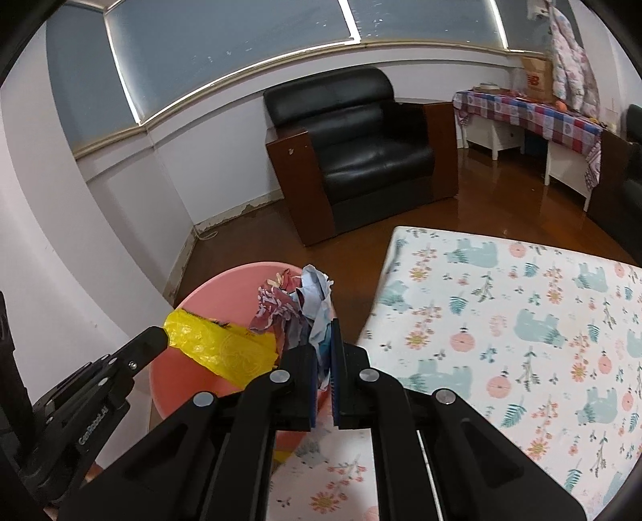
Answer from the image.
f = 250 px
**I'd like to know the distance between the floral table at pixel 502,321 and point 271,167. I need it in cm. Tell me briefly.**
Looks like 172.8 cm.

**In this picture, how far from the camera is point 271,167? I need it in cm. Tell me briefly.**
Around 165.2 cm.

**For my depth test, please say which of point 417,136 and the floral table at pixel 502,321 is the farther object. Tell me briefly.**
My answer is point 417,136.

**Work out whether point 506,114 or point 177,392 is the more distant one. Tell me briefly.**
My answer is point 506,114.

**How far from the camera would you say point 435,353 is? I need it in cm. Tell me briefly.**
Estimated at 19.7 cm.

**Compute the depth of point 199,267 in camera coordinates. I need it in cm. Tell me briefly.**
Around 141.4 cm.

